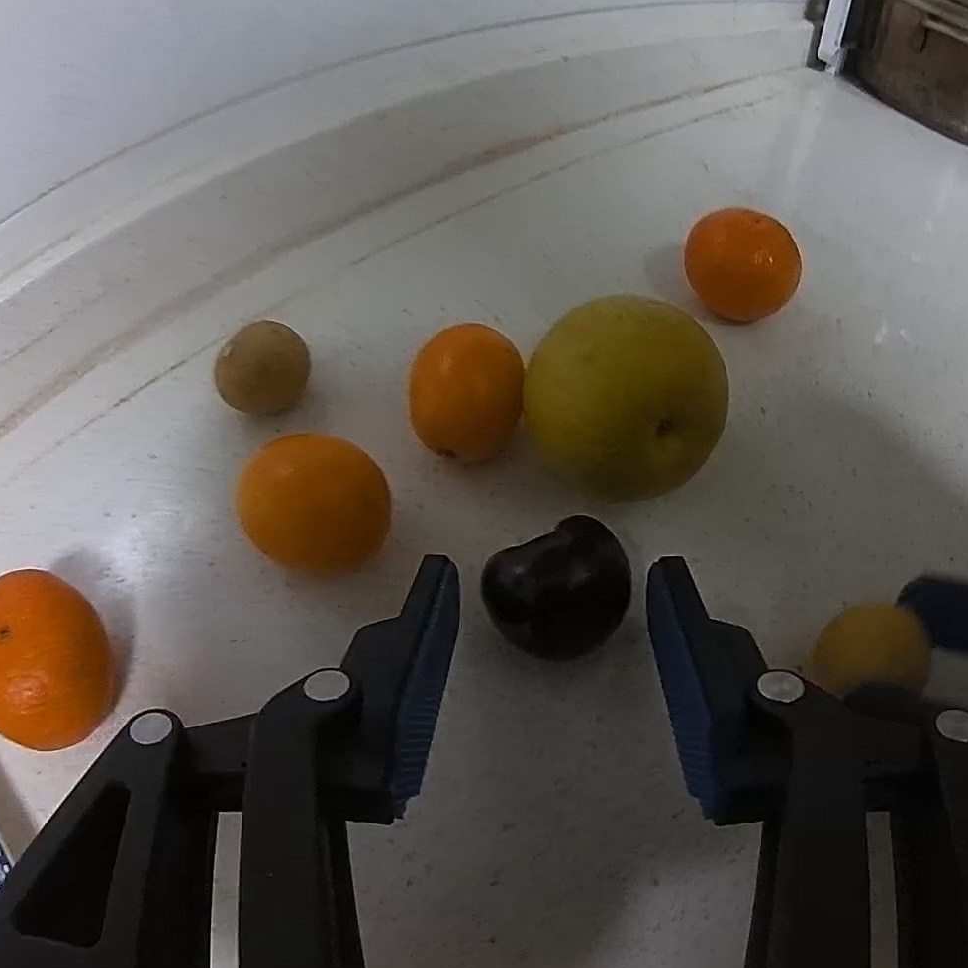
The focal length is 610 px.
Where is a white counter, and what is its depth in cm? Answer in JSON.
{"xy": [907, 359], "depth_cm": 19.5}
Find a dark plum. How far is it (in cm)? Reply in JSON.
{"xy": [557, 588], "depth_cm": 10.8}
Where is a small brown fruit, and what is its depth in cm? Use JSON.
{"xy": [262, 367], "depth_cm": 14.9}
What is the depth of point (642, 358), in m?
0.123
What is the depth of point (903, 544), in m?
0.145
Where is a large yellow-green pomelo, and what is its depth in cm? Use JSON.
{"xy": [626, 411], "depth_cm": 12.2}
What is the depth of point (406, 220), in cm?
22.9
